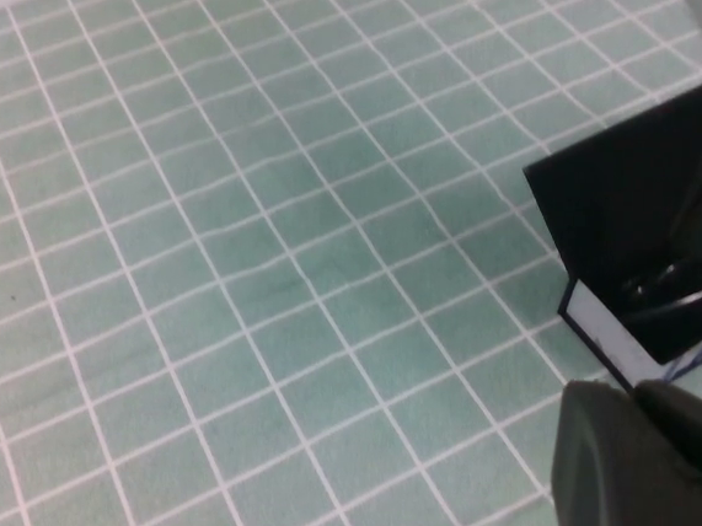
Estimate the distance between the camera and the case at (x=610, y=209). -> About 40 cm.
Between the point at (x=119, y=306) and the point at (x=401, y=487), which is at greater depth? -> The point at (x=119, y=306).
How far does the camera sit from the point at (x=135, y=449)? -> About 40 cm.
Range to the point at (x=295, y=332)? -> About 43 cm.
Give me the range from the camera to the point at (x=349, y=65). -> About 57 cm.
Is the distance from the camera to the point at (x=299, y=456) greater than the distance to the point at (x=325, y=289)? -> Nope.
